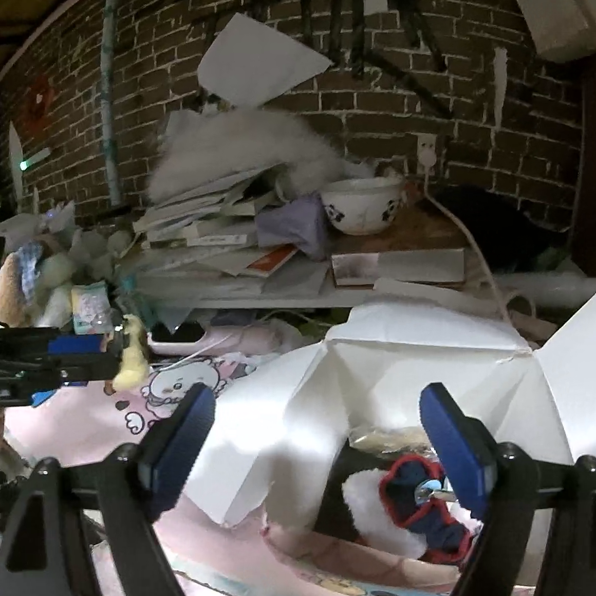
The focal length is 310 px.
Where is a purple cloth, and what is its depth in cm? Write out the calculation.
Location: (295, 225)
Edges: (257, 239), (328, 224)
Apparent span = √((328 - 257)² + (239 - 224)²) = 73 px
Real span ≈ 9.9 cm
Distance from the camera = focal length · real span / apparent span = 310 · 9.9 / 73 = 42.0 cm
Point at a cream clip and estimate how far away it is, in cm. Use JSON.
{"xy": [132, 358], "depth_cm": 17.4}
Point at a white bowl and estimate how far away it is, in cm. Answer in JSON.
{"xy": [362, 205], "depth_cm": 35.9}
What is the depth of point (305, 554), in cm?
10.5
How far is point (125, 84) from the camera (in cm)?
60.9
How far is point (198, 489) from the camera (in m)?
0.132
